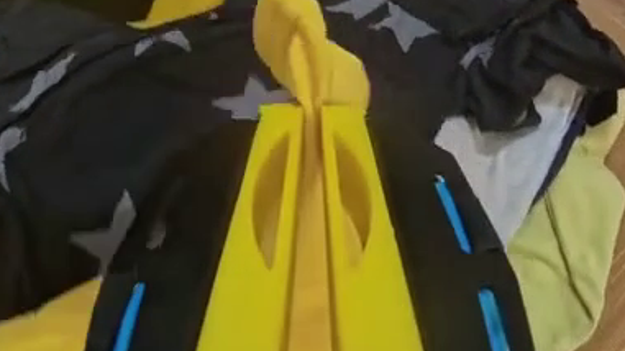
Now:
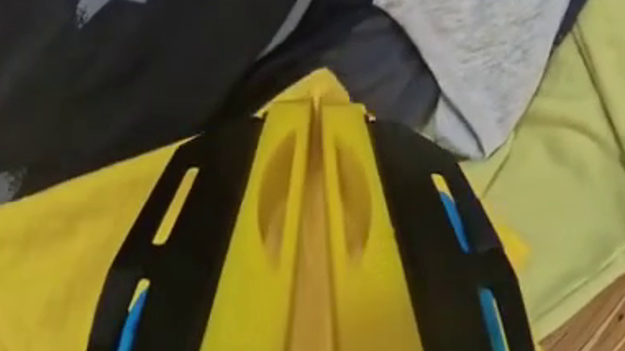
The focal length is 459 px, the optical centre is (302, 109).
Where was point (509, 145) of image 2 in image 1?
hidden
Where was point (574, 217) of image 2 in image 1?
[537, 315]
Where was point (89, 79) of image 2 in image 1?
hidden
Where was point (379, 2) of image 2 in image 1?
hidden
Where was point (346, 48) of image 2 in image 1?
hidden
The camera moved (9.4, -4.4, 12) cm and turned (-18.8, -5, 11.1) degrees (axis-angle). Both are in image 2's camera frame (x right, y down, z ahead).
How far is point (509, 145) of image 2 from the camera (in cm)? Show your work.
In image 1: hidden, so can't triangulate
Estimated depth ≈ 23.8 cm
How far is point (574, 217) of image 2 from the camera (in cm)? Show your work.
In image 1: (537, 315)
Lens distortion: too large to triangulate
Estimated depth ≈ 22.5 cm
